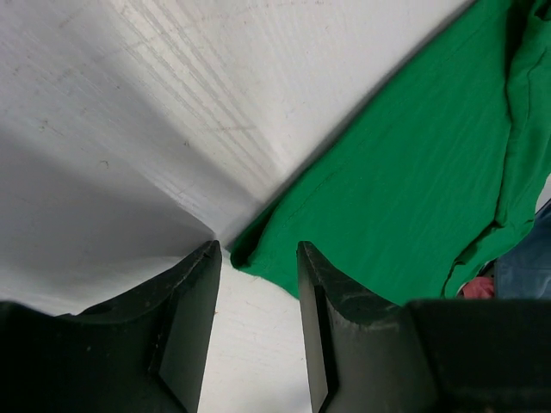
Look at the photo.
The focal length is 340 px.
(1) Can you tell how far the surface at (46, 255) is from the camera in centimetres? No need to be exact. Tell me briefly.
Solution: I'd say 11cm.
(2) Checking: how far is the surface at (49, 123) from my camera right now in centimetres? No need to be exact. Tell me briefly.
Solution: 9cm, roughly.
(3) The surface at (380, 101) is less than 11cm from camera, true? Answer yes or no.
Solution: No
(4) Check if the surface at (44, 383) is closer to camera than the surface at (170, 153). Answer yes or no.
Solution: Yes
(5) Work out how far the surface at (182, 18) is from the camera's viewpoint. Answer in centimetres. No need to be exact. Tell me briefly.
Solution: About 9cm.
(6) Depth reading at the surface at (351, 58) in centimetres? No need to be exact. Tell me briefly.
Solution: That's 13cm.
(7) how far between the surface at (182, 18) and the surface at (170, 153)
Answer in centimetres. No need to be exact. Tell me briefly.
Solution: It's about 4cm.
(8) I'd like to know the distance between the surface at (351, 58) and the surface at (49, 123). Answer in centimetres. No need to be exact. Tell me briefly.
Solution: About 11cm apart.
